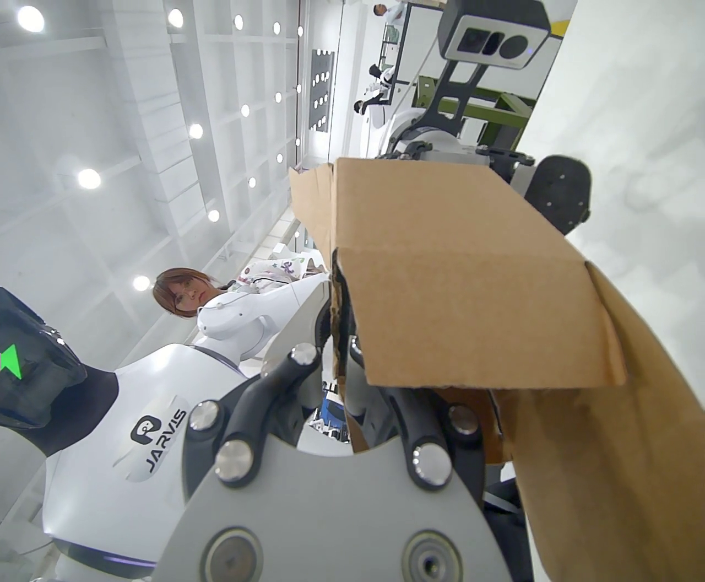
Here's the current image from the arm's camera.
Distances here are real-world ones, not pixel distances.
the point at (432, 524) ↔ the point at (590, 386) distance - 5.2 centimeters.
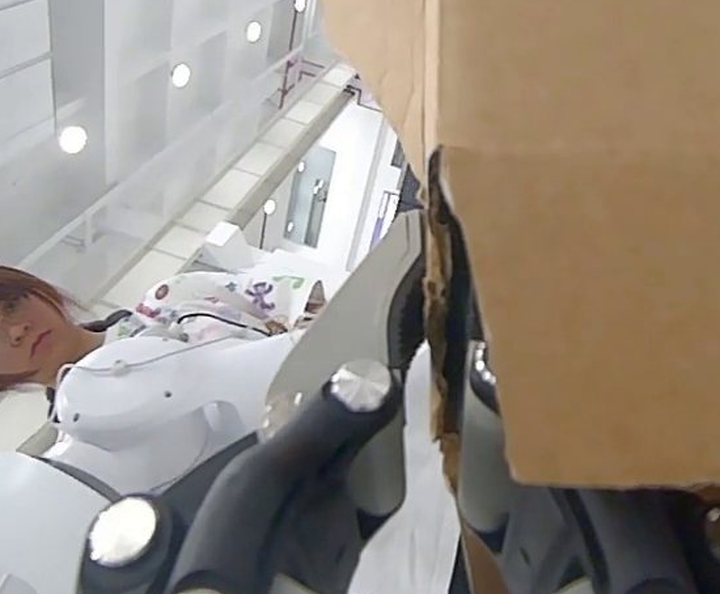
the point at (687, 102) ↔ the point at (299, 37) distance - 727.0 centimeters.
